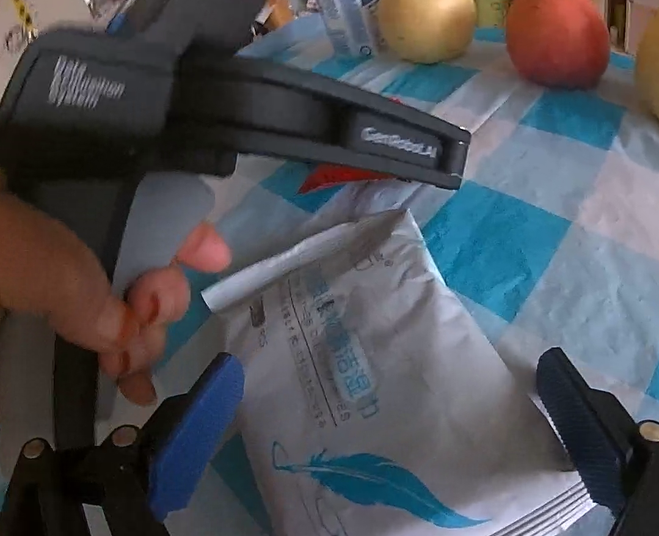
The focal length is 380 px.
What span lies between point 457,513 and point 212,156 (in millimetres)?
105

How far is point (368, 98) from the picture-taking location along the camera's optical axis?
8.6 centimetres

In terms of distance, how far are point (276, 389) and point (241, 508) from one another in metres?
0.05

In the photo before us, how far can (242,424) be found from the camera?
0.12 m

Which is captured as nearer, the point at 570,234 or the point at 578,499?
the point at 578,499

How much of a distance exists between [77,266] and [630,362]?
16.6cm

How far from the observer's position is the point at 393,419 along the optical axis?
10.0 centimetres

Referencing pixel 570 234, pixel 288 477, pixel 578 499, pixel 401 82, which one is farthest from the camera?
pixel 401 82

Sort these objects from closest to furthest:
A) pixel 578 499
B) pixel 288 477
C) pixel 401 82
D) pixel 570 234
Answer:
1. pixel 578 499
2. pixel 288 477
3. pixel 570 234
4. pixel 401 82

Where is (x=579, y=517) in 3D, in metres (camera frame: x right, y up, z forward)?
(0.069, -0.076, 0.074)

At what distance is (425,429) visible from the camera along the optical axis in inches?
3.71

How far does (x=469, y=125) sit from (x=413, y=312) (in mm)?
135

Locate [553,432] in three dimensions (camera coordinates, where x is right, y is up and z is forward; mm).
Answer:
(59, -47, 83)

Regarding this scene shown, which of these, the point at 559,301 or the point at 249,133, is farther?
the point at 559,301

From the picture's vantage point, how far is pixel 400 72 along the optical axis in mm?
265

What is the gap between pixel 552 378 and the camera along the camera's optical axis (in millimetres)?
90

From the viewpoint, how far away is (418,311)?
0.382 ft

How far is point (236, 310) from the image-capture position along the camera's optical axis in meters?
0.15

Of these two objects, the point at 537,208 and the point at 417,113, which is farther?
the point at 537,208

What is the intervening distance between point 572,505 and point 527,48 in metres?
0.24

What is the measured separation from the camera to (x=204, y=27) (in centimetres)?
6.5

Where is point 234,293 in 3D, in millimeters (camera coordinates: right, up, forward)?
(-41, -11, 160)

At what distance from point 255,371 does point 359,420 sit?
0.140 feet
